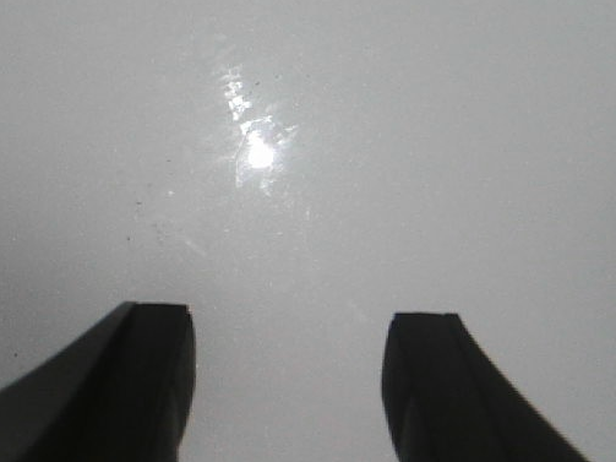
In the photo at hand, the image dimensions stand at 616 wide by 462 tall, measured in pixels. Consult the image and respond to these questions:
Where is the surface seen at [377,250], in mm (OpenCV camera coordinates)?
(36, 10, 315)

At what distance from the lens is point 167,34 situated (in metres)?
0.372

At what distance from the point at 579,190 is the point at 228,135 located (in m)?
0.196

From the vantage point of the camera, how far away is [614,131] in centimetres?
34.5

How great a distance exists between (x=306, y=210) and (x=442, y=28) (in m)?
0.151

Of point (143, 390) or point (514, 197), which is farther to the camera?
point (514, 197)

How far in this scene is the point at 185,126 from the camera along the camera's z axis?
34.4 centimetres

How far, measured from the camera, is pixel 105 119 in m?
0.346

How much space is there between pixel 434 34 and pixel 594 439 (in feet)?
0.788

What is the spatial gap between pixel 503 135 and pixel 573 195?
5.0 centimetres

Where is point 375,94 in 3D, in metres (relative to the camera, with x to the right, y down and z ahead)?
(0.040, -0.080, 0.354)

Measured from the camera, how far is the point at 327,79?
14.11 inches

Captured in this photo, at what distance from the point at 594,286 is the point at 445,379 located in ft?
0.811

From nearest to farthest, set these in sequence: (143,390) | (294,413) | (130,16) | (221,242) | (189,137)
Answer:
1. (143,390)
2. (294,413)
3. (221,242)
4. (189,137)
5. (130,16)

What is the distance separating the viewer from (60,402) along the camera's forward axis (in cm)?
7.9

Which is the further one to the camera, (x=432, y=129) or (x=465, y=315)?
(x=432, y=129)

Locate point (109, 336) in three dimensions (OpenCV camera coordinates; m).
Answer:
(-0.033, 0.017, 0.099)

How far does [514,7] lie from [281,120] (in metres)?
0.170

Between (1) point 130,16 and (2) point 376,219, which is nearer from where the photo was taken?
(2) point 376,219

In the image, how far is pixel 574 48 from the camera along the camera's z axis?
369mm

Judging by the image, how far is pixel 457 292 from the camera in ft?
1.005

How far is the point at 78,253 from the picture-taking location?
0.313 meters

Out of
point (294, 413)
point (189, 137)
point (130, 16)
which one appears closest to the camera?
point (294, 413)
